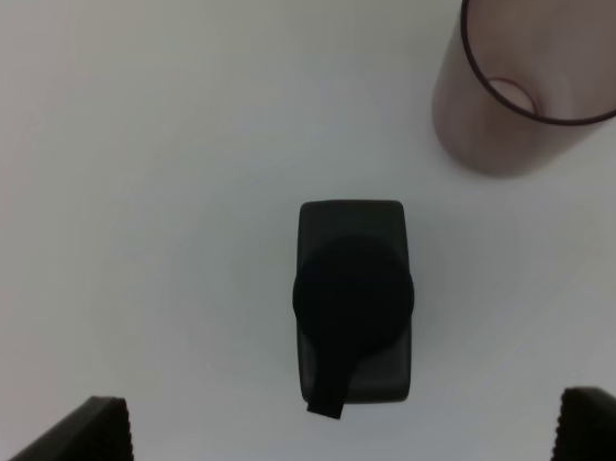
Distance from the end of the fingers to the mauve cup, please. Use metres. Return JSON.

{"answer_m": 0.193}

